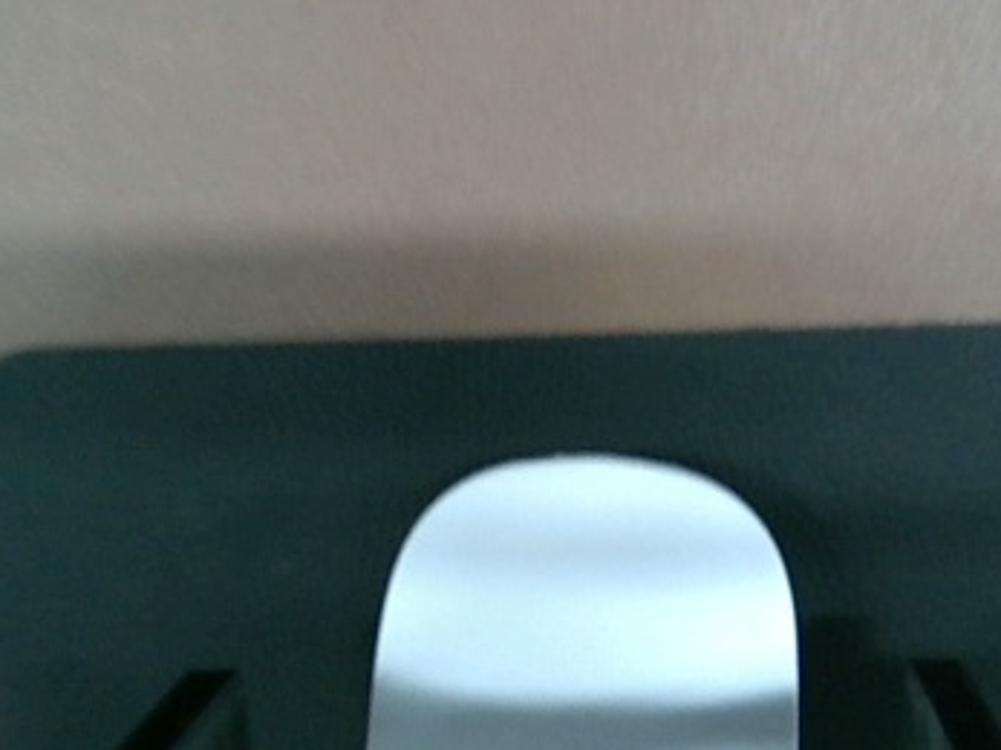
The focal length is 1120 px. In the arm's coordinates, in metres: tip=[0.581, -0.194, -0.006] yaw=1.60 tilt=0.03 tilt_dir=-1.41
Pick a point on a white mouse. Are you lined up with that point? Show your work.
White mouse: at (587, 670)
Where the gripper would land: (582, 686)
Error right in the image ≈ 0.002 m
Error up in the image ≈ 0.008 m
Image right, in the arm's axes = (cos(yaw), sin(yaw)) = (cos(1.60), sin(1.60)) = (-0.029, 1.000)
Image up, in the arm's axes = (-sin(yaw), cos(yaw)) = (-1.000, -0.029)
Move = error right × image right + error up × image up = 0.002 × (-0.029, 1.000) + 0.008 × (-1.000, -0.029) = (-0.008, 0.002) m
New position = tip + move = (0.581, -0.194) + (-0.008, 0.002) = (0.573, -0.192) m
Distance to move = √((-0.008)² + 0.002²) = 0.008 m
Lined up (within 0.02 m)? 0.008 < 0.02, so yes
